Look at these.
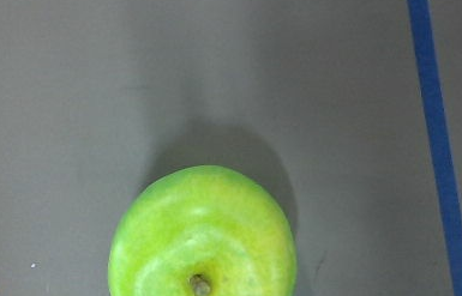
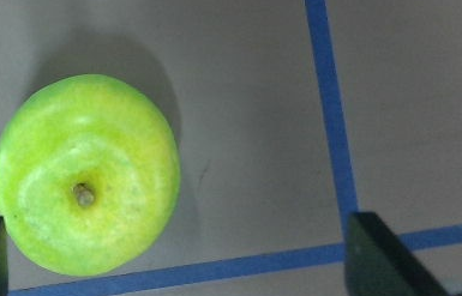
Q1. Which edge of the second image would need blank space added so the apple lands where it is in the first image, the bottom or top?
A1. top

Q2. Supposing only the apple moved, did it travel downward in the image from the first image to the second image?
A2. no

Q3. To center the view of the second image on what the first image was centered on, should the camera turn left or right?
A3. left

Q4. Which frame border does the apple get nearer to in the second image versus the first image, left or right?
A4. left

